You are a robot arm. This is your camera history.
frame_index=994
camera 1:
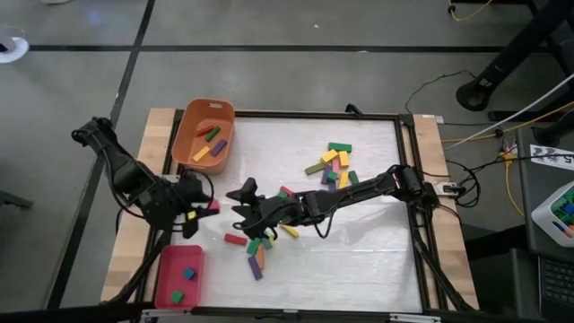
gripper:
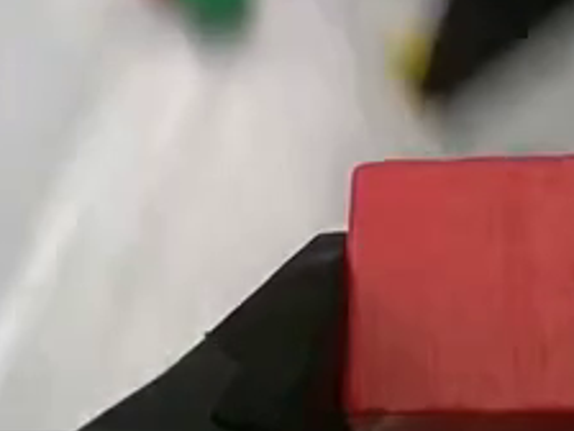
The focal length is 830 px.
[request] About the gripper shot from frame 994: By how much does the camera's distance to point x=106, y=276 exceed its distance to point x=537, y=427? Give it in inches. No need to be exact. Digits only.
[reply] 11
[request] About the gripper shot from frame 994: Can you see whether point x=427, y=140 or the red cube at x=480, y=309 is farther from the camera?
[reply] point x=427, y=140
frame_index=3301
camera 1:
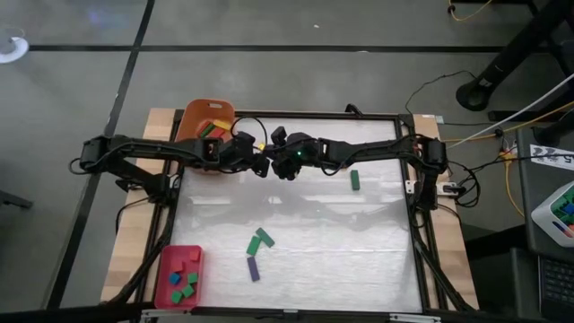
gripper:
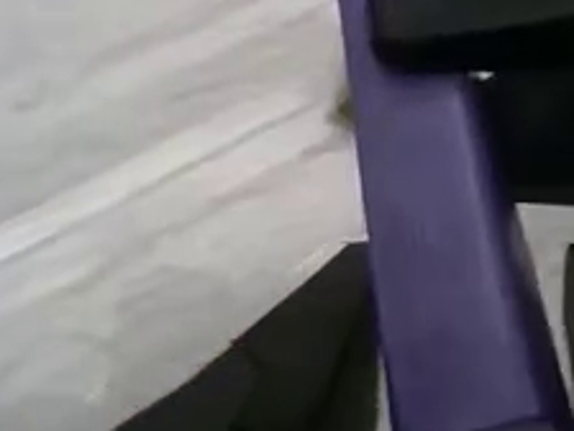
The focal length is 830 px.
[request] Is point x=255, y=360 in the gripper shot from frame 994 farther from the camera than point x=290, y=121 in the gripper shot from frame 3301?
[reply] No
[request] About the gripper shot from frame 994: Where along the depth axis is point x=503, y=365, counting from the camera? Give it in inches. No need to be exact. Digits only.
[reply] 3
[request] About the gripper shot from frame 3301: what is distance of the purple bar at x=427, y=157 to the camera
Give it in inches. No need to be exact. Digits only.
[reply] 4
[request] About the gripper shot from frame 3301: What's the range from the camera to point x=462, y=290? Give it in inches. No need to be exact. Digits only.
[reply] 3
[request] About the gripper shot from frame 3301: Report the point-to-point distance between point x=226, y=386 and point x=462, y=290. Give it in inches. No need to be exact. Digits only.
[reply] 1
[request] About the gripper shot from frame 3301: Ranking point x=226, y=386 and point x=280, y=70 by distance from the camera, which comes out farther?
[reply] point x=280, y=70
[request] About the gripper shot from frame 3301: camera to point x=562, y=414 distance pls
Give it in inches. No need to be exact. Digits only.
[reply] 3
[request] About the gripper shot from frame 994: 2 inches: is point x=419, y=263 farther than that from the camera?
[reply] Yes
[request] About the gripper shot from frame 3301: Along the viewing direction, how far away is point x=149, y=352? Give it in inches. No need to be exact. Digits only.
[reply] 10
